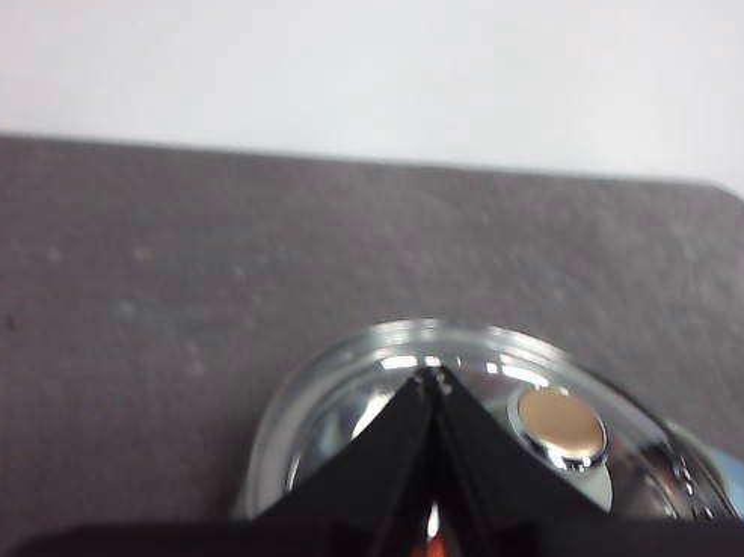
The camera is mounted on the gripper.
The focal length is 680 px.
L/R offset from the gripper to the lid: Right: 10.7 cm.
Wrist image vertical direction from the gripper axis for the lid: Down.
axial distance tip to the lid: 20.6 cm.
